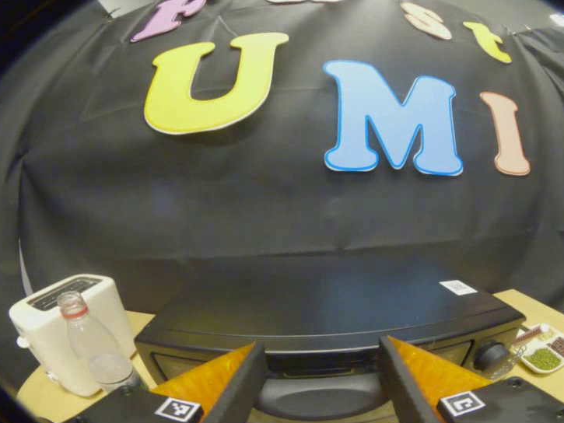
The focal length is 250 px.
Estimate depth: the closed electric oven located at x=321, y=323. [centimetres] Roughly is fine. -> 18
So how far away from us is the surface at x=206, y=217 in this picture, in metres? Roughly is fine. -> 0.51
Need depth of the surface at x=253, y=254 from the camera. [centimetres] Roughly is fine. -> 52
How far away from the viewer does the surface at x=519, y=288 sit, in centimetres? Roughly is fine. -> 50
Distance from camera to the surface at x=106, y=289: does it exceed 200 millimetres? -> yes
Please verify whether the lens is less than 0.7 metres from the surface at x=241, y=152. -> yes
